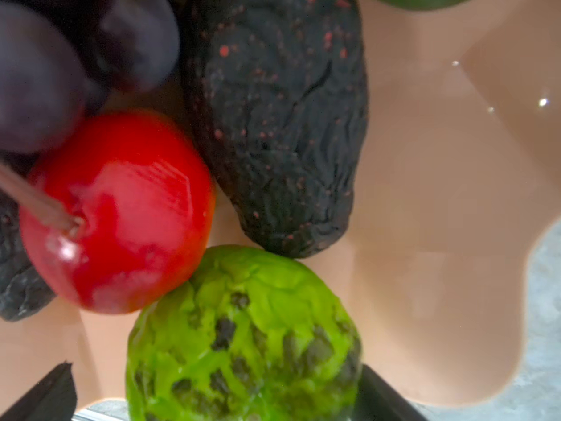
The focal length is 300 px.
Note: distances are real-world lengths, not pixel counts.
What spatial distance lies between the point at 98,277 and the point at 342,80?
71 mm

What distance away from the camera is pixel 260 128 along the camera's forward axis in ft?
0.24

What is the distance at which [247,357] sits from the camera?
0.233 feet

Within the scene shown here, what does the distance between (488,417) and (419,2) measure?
301 mm

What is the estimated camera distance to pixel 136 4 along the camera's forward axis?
48 mm

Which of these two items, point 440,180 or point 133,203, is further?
point 440,180

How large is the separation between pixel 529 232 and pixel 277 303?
85mm

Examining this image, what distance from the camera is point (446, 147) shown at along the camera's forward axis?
11.7 centimetres

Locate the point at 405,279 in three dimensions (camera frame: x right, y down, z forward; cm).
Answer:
(4.6, 2.5, 12.7)

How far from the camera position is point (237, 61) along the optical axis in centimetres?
6.8

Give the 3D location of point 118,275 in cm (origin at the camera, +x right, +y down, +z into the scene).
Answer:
(-3.4, 1.3, 5.8)

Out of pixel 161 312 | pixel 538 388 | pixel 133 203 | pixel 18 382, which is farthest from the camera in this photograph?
pixel 538 388

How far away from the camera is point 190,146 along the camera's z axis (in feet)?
0.24

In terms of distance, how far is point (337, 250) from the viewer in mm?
139

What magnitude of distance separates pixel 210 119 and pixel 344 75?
3.4 centimetres

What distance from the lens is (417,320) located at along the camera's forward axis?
0.407 ft

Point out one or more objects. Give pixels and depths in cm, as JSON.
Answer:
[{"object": "bumpy green ball", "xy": [244, 360], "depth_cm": 7.1}, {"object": "red fruit", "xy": [117, 212], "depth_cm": 5.5}, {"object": "pink dish", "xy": [453, 164], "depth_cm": 11.8}, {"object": "dark avocado", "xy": [274, 118], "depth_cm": 7.3}]

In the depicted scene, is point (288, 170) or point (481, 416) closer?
point (288, 170)
